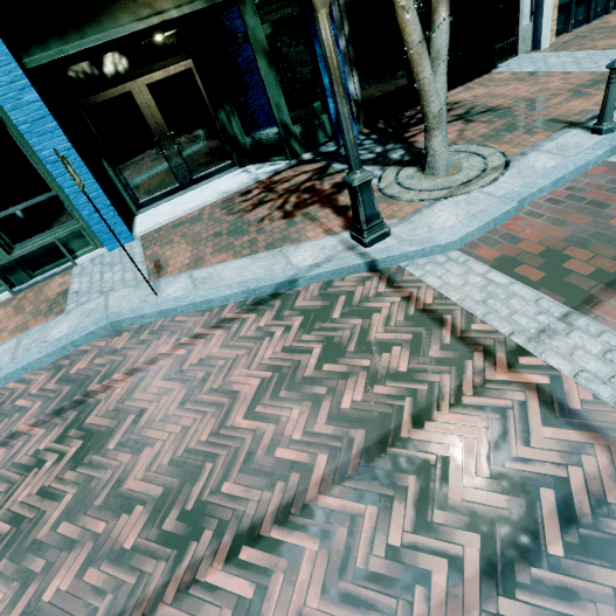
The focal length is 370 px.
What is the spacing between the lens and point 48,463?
145 inches

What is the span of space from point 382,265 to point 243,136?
515cm

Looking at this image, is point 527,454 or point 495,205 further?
point 495,205

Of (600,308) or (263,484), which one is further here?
(600,308)

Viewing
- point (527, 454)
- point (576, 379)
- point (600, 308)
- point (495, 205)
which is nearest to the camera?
point (527, 454)

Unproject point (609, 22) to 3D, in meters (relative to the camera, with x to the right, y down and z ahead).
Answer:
(7.55, -7.15, 8.81)

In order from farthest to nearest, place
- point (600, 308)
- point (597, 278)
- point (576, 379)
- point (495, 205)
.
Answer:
point (495, 205), point (597, 278), point (600, 308), point (576, 379)

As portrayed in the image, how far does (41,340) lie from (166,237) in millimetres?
2502

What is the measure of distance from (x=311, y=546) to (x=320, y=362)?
150cm

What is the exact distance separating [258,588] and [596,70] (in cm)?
939

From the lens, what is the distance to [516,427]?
264 cm

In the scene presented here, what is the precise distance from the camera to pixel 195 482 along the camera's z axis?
3080 mm

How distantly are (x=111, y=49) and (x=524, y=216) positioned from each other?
7.05m

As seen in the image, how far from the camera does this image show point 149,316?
493 cm

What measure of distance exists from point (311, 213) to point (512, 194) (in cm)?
275

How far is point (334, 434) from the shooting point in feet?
9.91

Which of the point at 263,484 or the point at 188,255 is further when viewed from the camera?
the point at 188,255

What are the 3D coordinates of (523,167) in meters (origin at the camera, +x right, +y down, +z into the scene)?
(2.89, -1.89, 4.87)

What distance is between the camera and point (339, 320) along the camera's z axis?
3.95 meters

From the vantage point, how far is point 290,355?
12.4 ft

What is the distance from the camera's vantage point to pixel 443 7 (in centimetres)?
424

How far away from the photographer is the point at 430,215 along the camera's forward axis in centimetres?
466

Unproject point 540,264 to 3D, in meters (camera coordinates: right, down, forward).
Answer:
(2.32, -0.44, 3.68)
